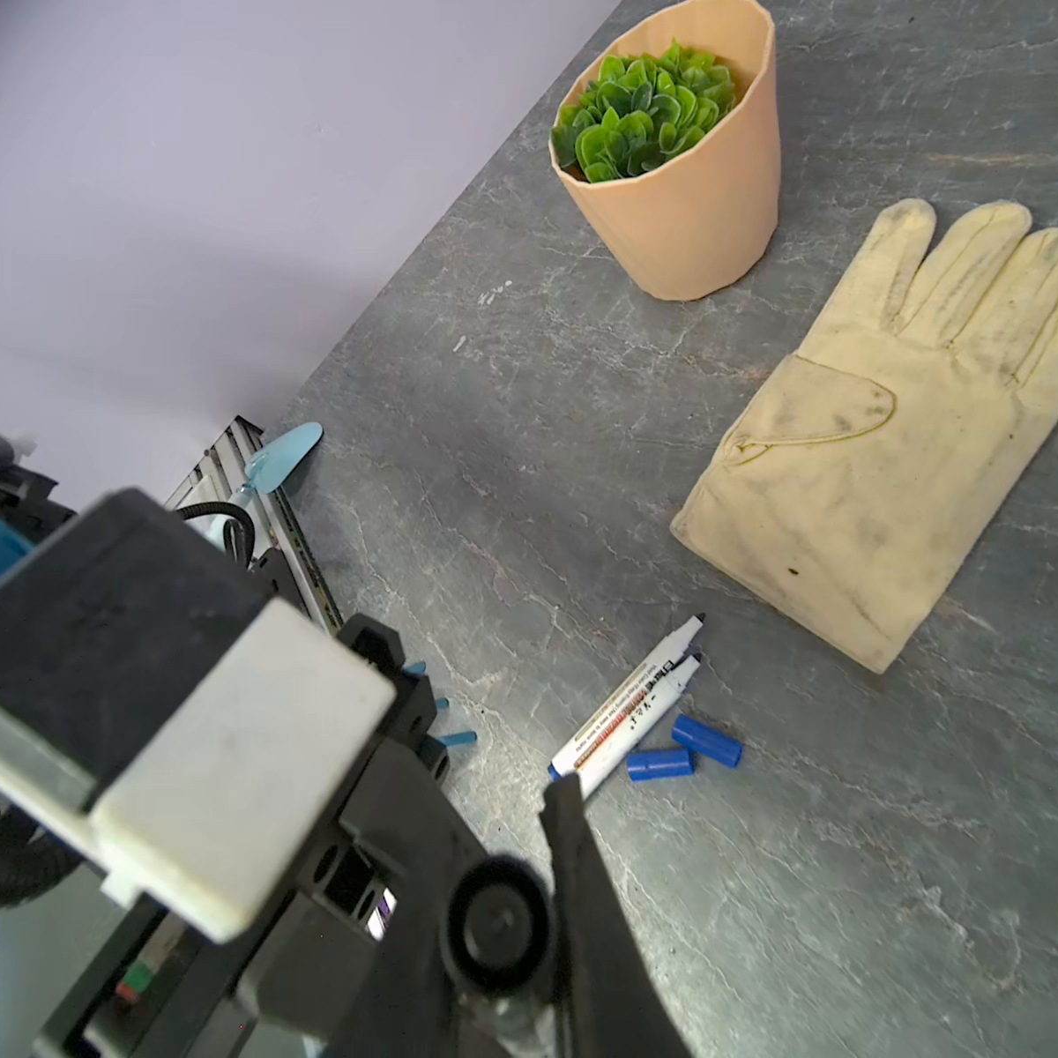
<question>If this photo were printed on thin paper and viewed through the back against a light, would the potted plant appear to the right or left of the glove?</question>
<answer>Right</answer>
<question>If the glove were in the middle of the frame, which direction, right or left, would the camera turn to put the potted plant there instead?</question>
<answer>Left</answer>
